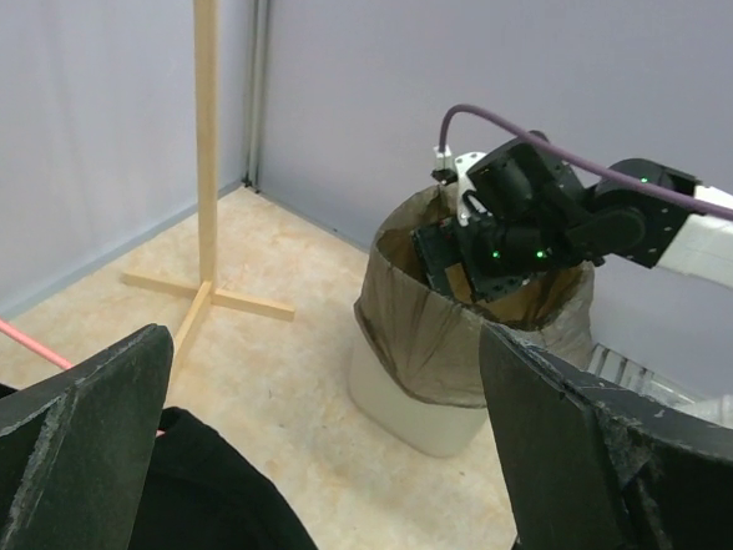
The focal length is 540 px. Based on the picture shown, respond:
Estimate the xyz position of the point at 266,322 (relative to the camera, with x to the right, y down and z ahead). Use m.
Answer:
(-0.154, 0.072, 0.815)

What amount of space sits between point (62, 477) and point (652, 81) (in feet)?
2.545

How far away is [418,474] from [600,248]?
38.0cm

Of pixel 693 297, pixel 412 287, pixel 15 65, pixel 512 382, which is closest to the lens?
pixel 512 382

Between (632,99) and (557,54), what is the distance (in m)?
0.111

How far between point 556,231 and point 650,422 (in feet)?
1.333

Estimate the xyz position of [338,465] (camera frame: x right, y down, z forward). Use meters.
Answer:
(-0.036, 0.235, 0.665)

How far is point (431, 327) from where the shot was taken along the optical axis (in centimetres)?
53.7

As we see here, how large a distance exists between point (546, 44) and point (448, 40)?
5.50 inches

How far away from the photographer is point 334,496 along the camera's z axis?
63.5cm

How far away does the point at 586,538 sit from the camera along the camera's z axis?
0.093 metres

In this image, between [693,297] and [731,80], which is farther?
[693,297]

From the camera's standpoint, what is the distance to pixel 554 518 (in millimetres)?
105

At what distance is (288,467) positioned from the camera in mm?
651

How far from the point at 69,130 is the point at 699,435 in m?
0.811

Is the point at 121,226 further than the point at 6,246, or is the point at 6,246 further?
the point at 121,226

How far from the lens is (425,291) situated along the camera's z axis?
52.6cm

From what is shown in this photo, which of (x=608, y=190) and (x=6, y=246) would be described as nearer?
(x=608, y=190)

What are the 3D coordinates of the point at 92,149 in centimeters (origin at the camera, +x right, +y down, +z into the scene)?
(-40.3, -18.5, 75.7)

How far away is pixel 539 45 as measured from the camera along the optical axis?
733 millimetres

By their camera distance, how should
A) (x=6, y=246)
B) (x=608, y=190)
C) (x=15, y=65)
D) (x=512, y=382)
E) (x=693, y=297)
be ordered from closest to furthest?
(x=512, y=382) < (x=608, y=190) < (x=15, y=65) < (x=6, y=246) < (x=693, y=297)

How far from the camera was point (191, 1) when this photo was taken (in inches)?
31.12

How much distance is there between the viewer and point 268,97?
101.0 cm
